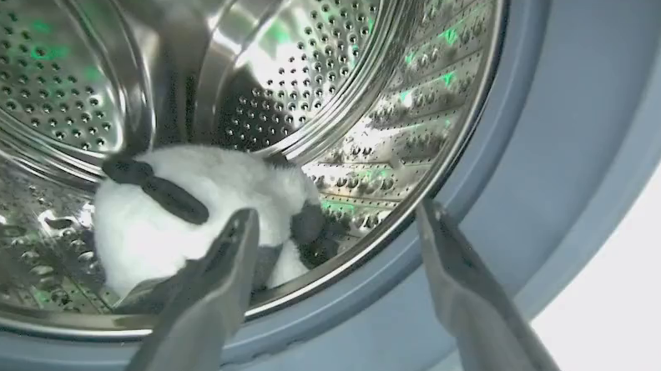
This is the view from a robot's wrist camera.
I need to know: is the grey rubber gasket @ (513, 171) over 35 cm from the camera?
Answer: no
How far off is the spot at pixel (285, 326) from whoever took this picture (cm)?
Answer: 25.3 cm
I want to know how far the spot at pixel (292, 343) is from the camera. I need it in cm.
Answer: 24.3 cm
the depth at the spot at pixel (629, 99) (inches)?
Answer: 5.6 in
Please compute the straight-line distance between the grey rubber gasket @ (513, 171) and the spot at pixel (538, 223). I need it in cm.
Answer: 2.9 cm
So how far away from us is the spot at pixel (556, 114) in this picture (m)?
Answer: 0.174 m
